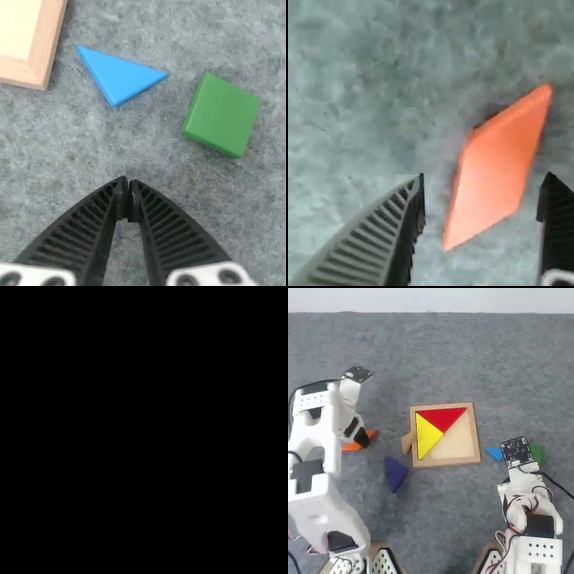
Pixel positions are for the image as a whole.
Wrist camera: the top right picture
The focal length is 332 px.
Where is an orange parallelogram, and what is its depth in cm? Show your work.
Pixel: (499, 160)
Edge pixels: (460, 155), (528, 177)
Apparent size = sqrt((528 - 460)**2 + (177 - 155)**2) = 71 px
Actual size ~ 2.5 cm
Distance from the camera = focal length * actual size / apparent size = 332 * 2.5 / 71 = 11.7 cm
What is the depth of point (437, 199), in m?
0.131
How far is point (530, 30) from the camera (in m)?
0.107
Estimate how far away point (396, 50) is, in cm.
10.9
